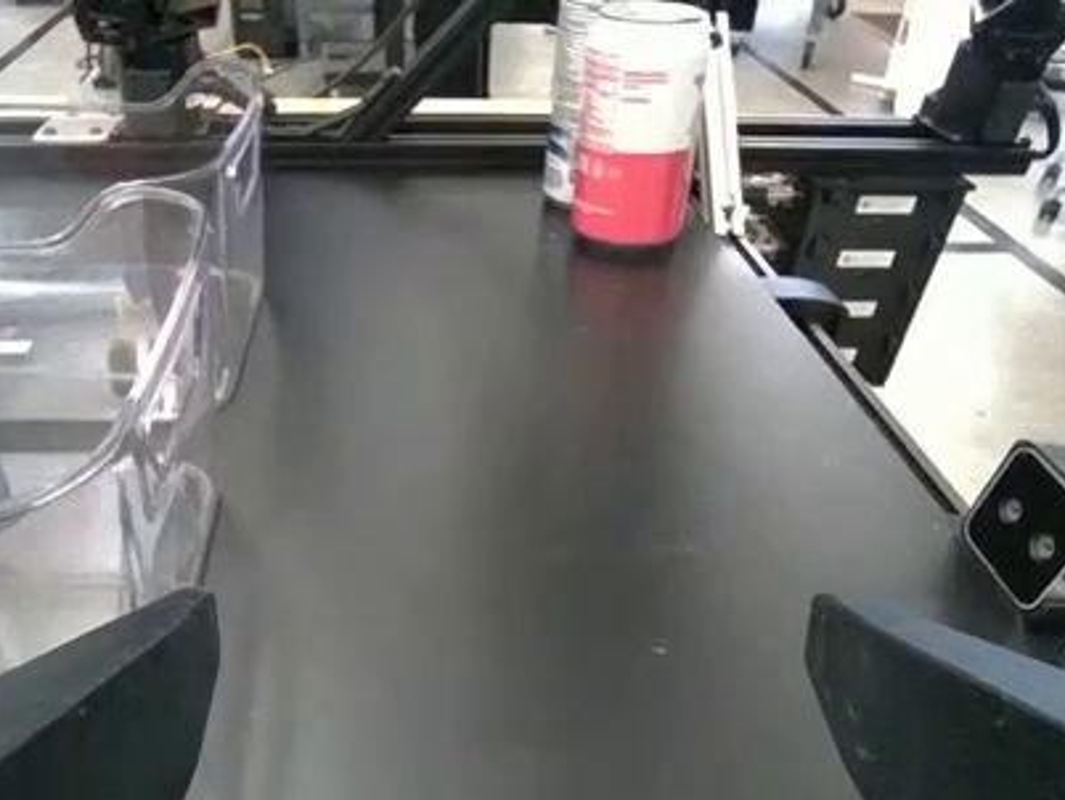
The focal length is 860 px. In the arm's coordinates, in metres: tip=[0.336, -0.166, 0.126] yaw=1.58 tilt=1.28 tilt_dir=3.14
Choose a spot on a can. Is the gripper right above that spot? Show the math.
Can: pixel (618, 123)
Going straight down, the gripper lands: below the image
Error right in the image: about 0.082 m
Error up in the image: about 0.415 m
Image right, in the arm's axes = (cos(yaw), sin(yaw)) = (cos(1.58), sin(1.58)) = (-0.009, 1.000)
Image up, in the arm's axes = (-sin(yaw), cos(yaw)) = (-1.000, -0.009)
Move = error right * image right + error up * image up = 0.082 * (-0.009, 1.000) + 0.415 * (-1.000, -0.009) = (-0.416, 0.078) m
Goal = tip + move = (0.336, -0.166) + (-0.416, 0.078) = (-0.080, -0.088) m
Distance to move = sqrt((-0.416)^2 + 0.078^2) = 0.423 m
Lined up (within 0.02 m)? 0.423 >= 0.02, so no
